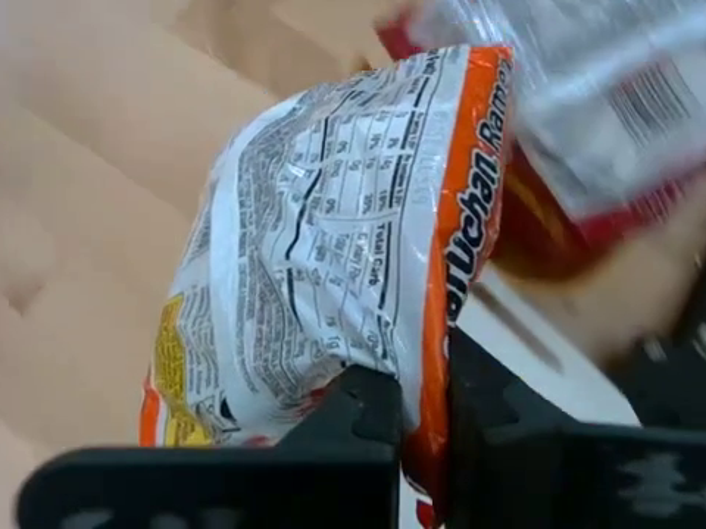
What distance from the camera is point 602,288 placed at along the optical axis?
26.8 centimetres

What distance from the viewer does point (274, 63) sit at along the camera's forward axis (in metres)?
0.301

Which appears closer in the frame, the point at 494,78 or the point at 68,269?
the point at 494,78

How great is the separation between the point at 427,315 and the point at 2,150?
309mm

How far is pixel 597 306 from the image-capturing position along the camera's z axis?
10.45 inches

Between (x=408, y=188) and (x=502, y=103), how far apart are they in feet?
0.093

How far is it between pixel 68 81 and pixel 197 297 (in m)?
0.257

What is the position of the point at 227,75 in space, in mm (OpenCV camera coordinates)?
(-78, -118, 298)

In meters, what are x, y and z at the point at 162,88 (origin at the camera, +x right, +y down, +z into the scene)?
(-0.117, -0.108, 0.295)

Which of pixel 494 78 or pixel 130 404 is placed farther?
pixel 130 404

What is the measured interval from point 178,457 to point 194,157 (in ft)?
0.894

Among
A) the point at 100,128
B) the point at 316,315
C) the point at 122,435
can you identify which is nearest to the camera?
the point at 316,315

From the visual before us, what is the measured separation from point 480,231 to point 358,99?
4.5cm

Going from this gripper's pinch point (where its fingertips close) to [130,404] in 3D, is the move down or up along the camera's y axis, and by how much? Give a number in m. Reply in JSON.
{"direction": "down", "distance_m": 0.053}

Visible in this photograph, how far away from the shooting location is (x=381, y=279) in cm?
8.4

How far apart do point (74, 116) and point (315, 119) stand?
0.245m

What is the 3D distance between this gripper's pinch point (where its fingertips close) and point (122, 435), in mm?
198

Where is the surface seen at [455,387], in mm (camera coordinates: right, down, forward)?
(16, 19, 73)

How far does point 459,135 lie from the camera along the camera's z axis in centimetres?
8.8

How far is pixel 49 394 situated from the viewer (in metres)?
0.247

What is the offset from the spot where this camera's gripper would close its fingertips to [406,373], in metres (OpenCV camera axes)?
(-0.004, -0.002, -0.034)

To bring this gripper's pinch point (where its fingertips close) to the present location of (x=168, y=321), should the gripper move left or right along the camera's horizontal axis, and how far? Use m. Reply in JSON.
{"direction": "left", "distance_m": 0.060}

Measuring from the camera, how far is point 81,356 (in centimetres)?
25.3

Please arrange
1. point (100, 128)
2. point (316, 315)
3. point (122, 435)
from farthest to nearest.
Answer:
point (100, 128) → point (122, 435) → point (316, 315)

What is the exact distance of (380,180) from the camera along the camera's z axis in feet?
0.301

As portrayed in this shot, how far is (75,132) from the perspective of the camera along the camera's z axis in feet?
0.939
